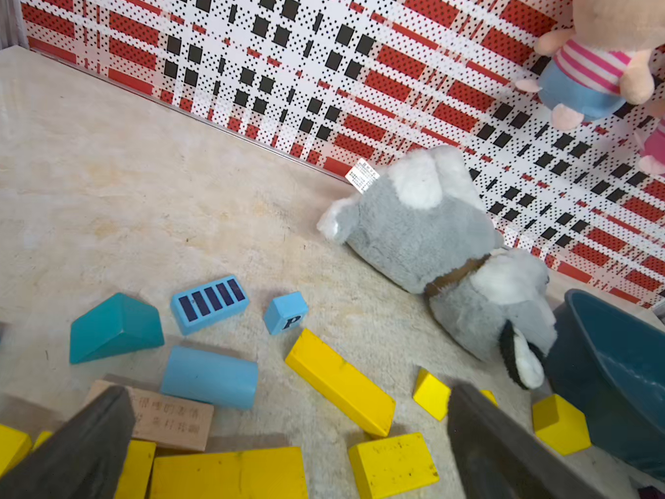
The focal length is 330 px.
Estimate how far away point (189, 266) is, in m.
0.302
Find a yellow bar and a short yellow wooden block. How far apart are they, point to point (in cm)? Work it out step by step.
Yellow bar: at (137, 467), depth ~ 18.0 cm
Short yellow wooden block: at (329, 373), depth ~ 26.1 cm
Offset across the image ~ 11.6 cm
Depth offset = 26.1 - 18.0 = 8.1 cm
Straight-line distance = sqrt(offset across the image**2 + depth offset**2) = sqrt(11.6**2 + 8.1**2) = 14.1 cm
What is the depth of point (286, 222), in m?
0.396
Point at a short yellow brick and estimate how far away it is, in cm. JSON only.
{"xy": [391, 463], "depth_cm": 23.1}
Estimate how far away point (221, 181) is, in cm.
40.5
